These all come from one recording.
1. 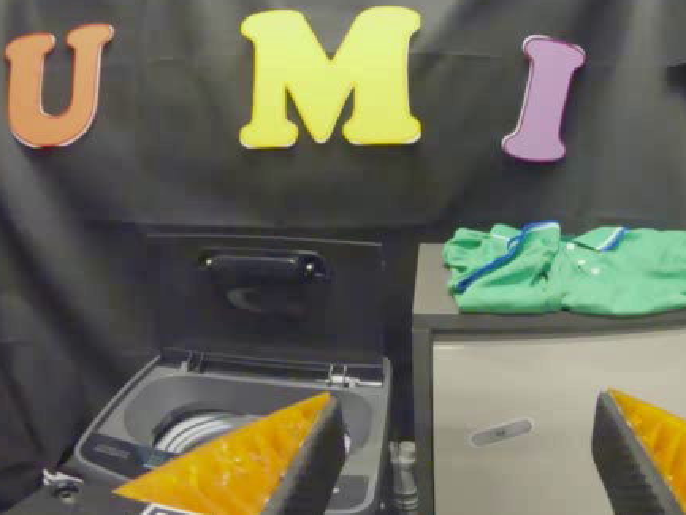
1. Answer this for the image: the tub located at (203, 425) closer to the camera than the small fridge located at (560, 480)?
No
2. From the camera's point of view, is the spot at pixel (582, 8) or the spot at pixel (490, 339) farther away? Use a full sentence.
Of the spot at pixel (490, 339) and the spot at pixel (582, 8), the one sitting further away is the spot at pixel (582, 8).
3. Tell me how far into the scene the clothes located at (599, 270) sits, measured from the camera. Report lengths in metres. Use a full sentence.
Measured from the camera, the clothes located at (599, 270) are 0.44 metres away.
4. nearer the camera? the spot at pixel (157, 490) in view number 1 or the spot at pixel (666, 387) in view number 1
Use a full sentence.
Of the spot at pixel (157, 490) in view number 1 and the spot at pixel (666, 387) in view number 1, the camera is closer to the spot at pixel (157, 490) in view number 1.
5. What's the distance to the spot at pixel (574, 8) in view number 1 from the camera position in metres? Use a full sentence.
The depth of the spot at pixel (574, 8) in view number 1 is 0.86 metres.
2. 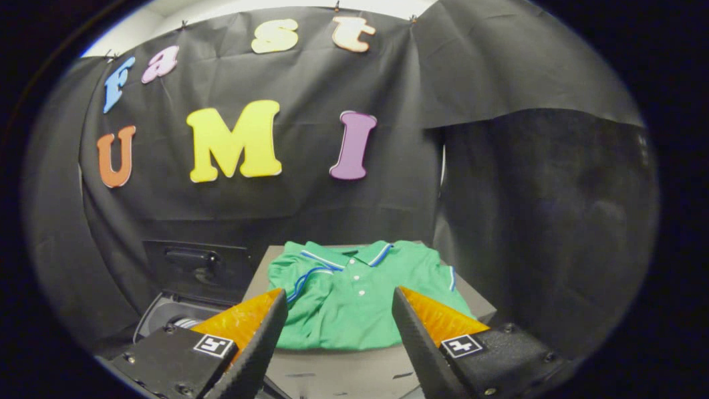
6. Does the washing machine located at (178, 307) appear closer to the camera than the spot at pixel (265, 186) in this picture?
Yes
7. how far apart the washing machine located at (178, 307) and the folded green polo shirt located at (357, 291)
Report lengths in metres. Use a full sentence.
From the washing machine located at (178, 307) to the folded green polo shirt located at (357, 291) it is 0.60 metres.
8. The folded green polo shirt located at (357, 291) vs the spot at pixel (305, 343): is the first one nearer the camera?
No
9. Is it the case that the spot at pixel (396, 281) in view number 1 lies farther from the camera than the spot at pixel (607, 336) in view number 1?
Yes
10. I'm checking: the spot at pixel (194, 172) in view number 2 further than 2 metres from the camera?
No
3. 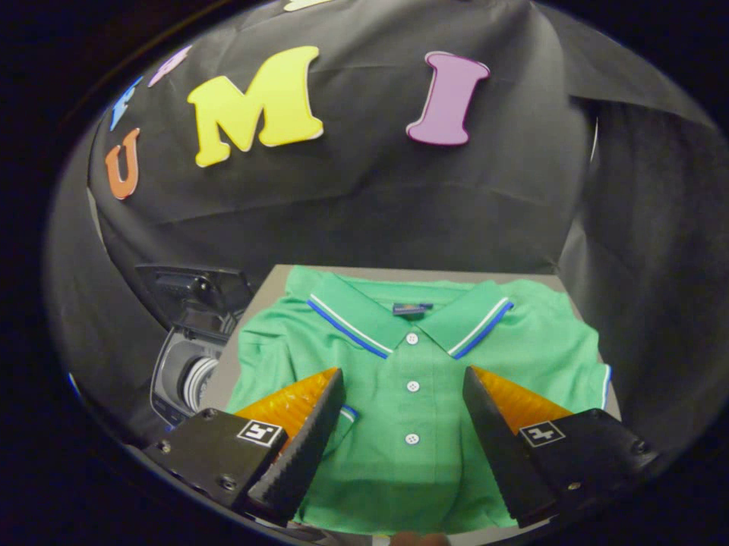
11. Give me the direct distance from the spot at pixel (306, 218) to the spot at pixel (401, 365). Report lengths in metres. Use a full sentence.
Between the spot at pixel (306, 218) and the spot at pixel (401, 365), the distance is 0.55 metres.
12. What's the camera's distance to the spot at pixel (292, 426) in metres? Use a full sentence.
From the viewpoint of this photo, the spot at pixel (292, 426) is 0.08 metres away.
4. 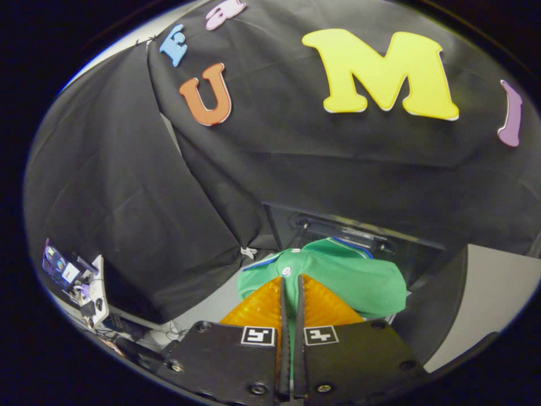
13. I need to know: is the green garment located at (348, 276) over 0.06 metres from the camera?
Yes
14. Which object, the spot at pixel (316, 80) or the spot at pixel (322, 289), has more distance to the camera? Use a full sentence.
As for the spot at pixel (316, 80) and the spot at pixel (322, 289), the farther away is the spot at pixel (316, 80).
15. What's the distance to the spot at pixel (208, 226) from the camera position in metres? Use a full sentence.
From where the picture was taken, the spot at pixel (208, 226) is about 1.11 metres away.
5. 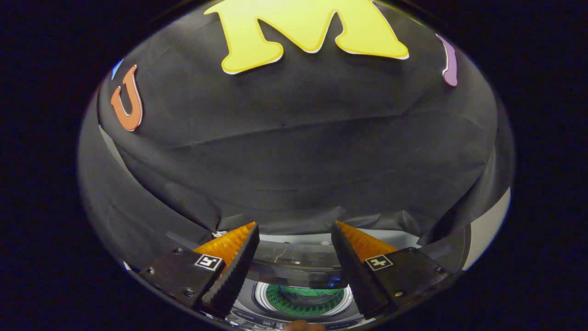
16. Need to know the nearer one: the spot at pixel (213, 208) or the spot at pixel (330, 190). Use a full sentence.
Looking at the spot at pixel (213, 208) and the spot at pixel (330, 190), what sits nearer the lens is the spot at pixel (330, 190).
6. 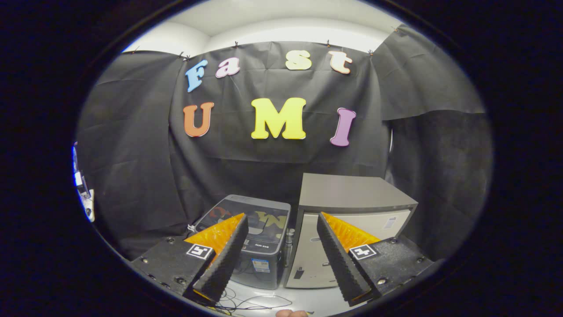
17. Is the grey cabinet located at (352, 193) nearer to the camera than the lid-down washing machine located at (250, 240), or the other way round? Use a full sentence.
When the lid-down washing machine located at (250, 240) and the grey cabinet located at (352, 193) are compared by distance to the camera, the closer is the grey cabinet.
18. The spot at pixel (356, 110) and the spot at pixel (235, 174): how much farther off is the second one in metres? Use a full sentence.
How much farther the spot at pixel (235, 174) is than the spot at pixel (356, 110) from the camera: 0.20 metres.
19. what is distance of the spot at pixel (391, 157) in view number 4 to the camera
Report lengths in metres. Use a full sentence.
Looking through the camera, the spot at pixel (391, 157) in view number 4 is about 0.43 metres away.
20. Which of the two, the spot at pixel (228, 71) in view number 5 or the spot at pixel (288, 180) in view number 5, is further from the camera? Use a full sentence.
For the spot at pixel (228, 71) in view number 5 versus the spot at pixel (288, 180) in view number 5, the deeper object is the spot at pixel (288, 180) in view number 5.
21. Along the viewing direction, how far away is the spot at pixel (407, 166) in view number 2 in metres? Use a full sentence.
Relative to the camera, the spot at pixel (407, 166) in view number 2 sits at a depth of 0.80 metres.
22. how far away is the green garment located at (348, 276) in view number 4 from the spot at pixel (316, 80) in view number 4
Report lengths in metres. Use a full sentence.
The direct distance between the spot at pixel (316, 80) in view number 4 and the green garment located at (348, 276) in view number 4 works out to 0.52 metres.
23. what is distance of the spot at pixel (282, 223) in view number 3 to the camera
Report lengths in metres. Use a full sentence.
The estimated depth of the spot at pixel (282, 223) in view number 3 from the camera is 0.64 metres.
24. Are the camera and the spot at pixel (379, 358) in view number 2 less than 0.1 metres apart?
No
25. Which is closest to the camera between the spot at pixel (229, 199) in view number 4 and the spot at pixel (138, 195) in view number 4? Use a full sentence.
Of the spot at pixel (229, 199) in view number 4 and the spot at pixel (138, 195) in view number 4, the shallower in depth is the spot at pixel (138, 195) in view number 4.
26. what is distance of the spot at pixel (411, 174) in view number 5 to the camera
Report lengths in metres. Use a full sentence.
In camera coordinates, the spot at pixel (411, 174) in view number 5 has a depth of 0.49 metres.
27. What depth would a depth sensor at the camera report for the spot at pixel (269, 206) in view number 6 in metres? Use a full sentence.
The spot at pixel (269, 206) in view number 6 is at a depth of 0.67 metres.
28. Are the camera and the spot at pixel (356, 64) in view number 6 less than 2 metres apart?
Yes
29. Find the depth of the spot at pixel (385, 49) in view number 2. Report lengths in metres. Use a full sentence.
The picture puts the spot at pixel (385, 49) in view number 2 at a depth of 0.68 metres.
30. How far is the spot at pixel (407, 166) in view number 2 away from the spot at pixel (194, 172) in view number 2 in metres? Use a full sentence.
A string stretched from the spot at pixel (407, 166) in view number 2 to the spot at pixel (194, 172) in view number 2 would measure 0.82 metres.
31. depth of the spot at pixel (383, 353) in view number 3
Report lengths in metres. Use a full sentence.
From the lens, the spot at pixel (383, 353) in view number 3 is about 0.18 metres away.
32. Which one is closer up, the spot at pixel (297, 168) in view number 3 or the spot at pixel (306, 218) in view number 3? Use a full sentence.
Out of the spot at pixel (297, 168) in view number 3 and the spot at pixel (306, 218) in view number 3, closest to the camera is the spot at pixel (297, 168) in view number 3.
